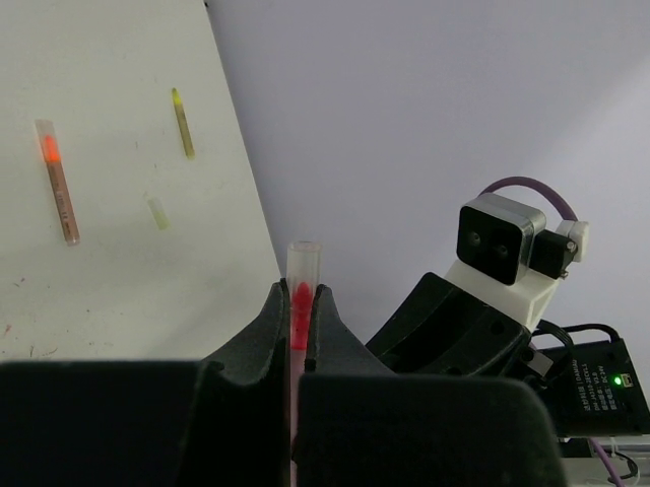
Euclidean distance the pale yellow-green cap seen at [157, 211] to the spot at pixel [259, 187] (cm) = 35
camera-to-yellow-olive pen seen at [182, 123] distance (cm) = 58
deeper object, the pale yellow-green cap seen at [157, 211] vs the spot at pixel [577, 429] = pale yellow-green cap seen at [157, 211]
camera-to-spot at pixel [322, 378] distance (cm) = 4
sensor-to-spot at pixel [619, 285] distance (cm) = 70
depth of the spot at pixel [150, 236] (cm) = 48
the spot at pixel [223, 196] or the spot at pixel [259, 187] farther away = spot at pixel [259, 187]
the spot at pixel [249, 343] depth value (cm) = 9
